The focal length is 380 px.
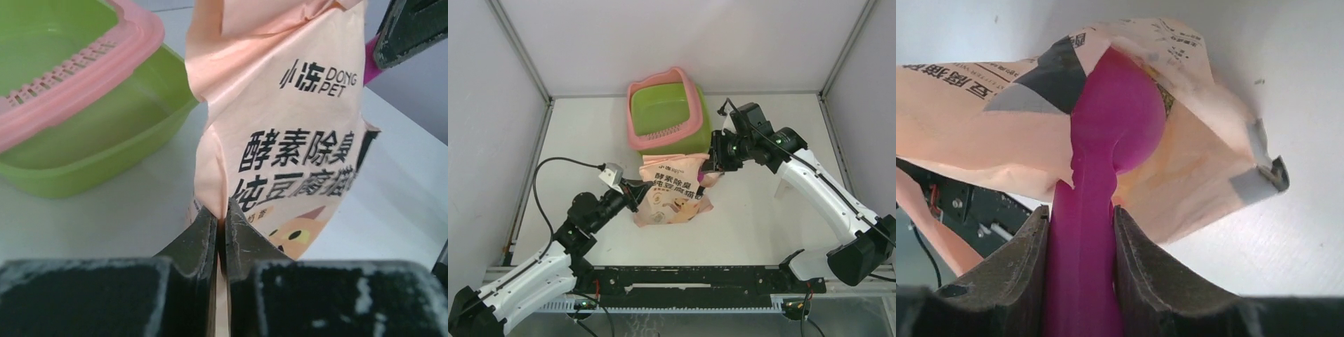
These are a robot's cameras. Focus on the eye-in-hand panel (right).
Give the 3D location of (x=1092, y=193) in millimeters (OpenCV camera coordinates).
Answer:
(-10, 8, 129)

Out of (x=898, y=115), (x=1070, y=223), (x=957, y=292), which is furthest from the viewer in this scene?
(x=898, y=115)

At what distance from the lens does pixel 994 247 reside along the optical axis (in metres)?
0.521

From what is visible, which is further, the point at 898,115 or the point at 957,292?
the point at 898,115

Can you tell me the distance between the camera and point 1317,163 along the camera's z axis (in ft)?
1.059

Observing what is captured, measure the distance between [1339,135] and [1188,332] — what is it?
1.028 ft

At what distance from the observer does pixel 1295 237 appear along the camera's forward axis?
0.345 meters

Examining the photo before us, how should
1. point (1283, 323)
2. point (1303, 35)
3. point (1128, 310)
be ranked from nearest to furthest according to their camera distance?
point (1283, 323), point (1128, 310), point (1303, 35)

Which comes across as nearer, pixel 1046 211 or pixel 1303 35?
pixel 1046 211

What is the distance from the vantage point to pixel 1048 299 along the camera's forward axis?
0.104 meters

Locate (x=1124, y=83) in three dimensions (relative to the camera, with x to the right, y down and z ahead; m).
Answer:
(0.001, -0.037, 0.167)

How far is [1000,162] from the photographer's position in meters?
0.136

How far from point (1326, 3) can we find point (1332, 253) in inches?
7.81

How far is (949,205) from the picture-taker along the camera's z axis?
21.16 inches

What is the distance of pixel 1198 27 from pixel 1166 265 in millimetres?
289

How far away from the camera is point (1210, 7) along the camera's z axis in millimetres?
327

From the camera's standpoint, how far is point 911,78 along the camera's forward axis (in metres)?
0.165

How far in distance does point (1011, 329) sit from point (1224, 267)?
351mm

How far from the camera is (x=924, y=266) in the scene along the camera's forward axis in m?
0.615

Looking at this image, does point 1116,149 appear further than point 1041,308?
Yes

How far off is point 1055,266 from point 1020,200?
390mm

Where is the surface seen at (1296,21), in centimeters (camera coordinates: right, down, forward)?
(13.4, -11.2, 30.4)

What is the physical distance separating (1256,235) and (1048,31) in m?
0.290
